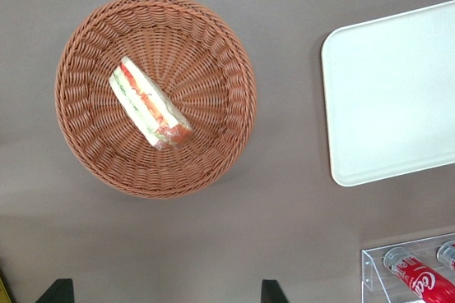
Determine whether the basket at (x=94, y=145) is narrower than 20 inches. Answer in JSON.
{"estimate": true}
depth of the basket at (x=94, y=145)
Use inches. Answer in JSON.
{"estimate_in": 20.0}
